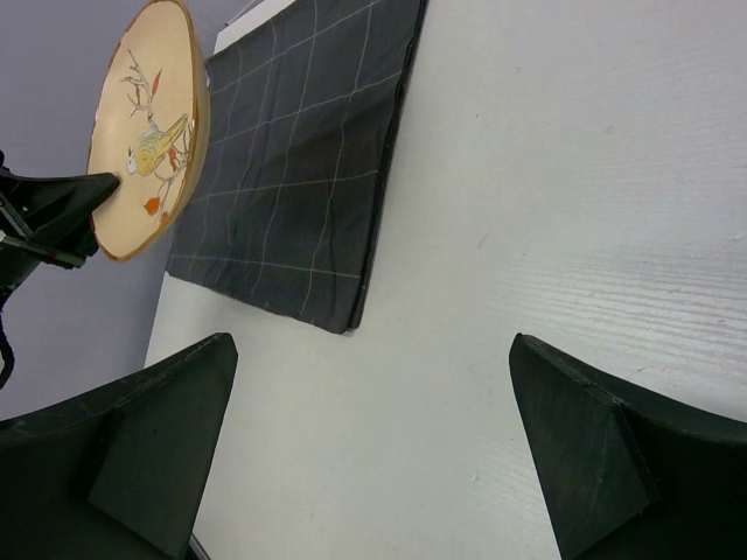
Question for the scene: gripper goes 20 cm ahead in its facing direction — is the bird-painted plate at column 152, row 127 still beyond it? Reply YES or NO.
YES

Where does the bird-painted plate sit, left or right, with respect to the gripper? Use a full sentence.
The lateral correction needed for the bird-painted plate is to the left.

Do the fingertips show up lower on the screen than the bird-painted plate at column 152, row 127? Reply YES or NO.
YES.

